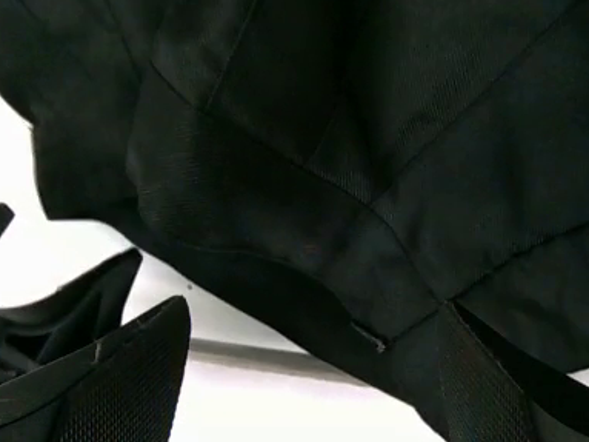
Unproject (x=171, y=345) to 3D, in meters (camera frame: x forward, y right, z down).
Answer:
(0.136, -0.027, 0.028)

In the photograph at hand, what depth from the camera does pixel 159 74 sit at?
17.2cm

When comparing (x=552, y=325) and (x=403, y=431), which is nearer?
(x=552, y=325)

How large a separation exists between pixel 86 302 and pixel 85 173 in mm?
72

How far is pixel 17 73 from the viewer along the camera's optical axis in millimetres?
282

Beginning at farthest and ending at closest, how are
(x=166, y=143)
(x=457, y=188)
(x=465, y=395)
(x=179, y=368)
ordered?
1. (x=457, y=188)
2. (x=166, y=143)
3. (x=179, y=368)
4. (x=465, y=395)

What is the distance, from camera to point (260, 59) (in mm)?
162

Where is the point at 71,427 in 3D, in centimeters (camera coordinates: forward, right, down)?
(8.7, -3.2, 2.9)

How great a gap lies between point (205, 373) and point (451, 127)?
0.838 ft

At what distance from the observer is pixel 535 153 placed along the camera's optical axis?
178mm

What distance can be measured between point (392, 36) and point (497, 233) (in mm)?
74

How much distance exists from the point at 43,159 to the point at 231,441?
0.222 meters

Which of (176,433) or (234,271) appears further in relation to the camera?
(176,433)

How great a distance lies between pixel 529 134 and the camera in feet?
0.580

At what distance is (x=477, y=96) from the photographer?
0.589 feet

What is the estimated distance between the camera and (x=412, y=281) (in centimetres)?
22.0

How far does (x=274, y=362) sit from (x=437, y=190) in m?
0.185

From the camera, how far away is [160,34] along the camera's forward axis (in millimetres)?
174

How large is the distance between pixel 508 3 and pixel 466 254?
0.282 ft

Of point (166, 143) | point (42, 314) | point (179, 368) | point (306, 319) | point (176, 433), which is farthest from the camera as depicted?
point (176, 433)

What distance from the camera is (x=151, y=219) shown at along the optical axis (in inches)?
7.13

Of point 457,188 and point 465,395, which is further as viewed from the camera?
point 457,188

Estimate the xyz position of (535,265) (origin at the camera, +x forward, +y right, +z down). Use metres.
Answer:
(0.199, 0.082, 0.015)
